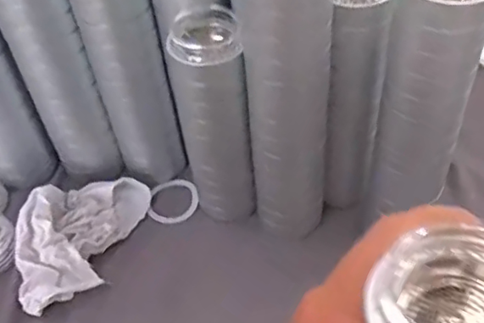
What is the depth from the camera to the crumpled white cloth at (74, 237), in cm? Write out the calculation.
Edges: (39, 187), (39, 316)
Physical span across the line of sight ≈ 12.3 cm
Span in the image = 316 - 187 = 129 px
Focal length ≈ 570 px
Distance = focal length · physical span / span in the image = 570 · 12.3 / 129 = 54.3 cm
